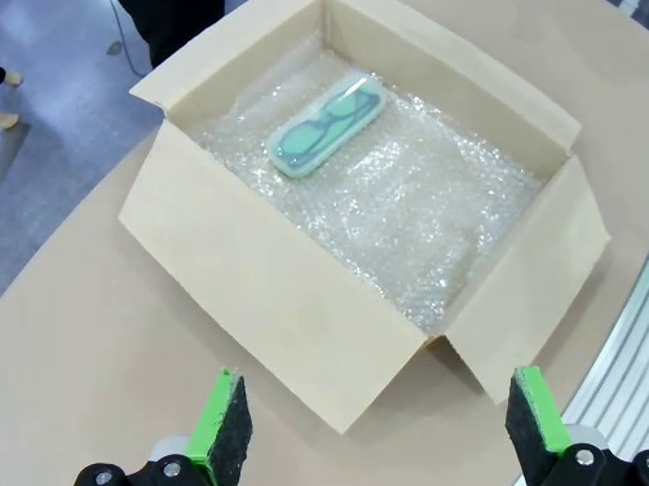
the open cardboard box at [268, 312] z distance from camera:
43.2 centimeters
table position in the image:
[101, 322]
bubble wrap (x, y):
[423, 221]
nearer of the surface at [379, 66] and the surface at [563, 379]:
The surface at [563, 379]
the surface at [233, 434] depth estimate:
11.8 centimeters
